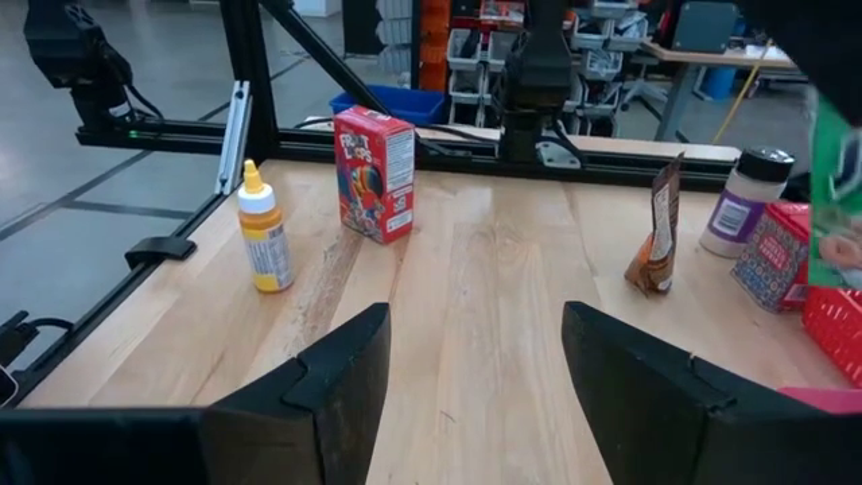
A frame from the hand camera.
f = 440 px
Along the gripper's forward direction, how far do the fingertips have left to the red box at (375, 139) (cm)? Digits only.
31.4
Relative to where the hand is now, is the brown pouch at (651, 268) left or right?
right
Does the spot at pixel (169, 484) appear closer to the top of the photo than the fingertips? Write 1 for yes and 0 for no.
0
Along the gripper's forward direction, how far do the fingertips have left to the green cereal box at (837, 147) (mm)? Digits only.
118
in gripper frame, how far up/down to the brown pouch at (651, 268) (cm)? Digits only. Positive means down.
10.0
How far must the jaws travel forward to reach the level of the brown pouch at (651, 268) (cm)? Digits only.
26.2
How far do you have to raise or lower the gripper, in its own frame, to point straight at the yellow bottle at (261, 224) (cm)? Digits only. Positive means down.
5.1
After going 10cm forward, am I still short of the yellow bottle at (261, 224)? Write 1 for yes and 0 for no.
1
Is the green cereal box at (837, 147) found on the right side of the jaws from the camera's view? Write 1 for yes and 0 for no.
1
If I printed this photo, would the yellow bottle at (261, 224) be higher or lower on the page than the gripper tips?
higher
